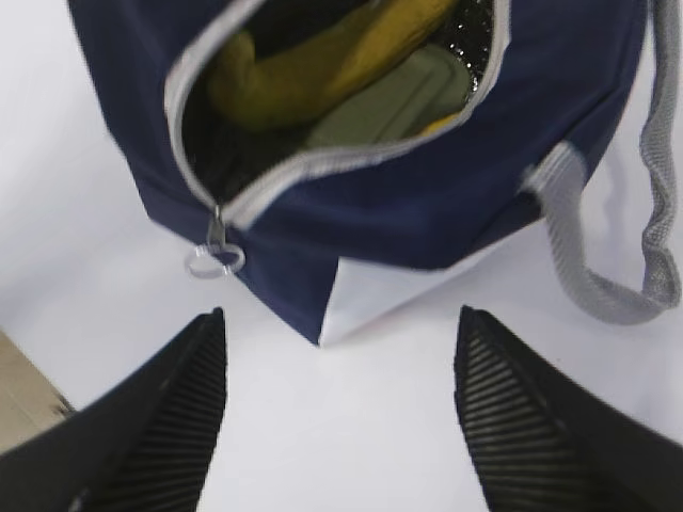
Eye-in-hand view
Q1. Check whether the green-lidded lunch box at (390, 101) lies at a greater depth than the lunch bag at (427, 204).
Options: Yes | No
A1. Yes

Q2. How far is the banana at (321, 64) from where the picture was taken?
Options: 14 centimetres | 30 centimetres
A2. 30 centimetres

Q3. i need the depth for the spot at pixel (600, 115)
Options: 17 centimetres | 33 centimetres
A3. 17 centimetres

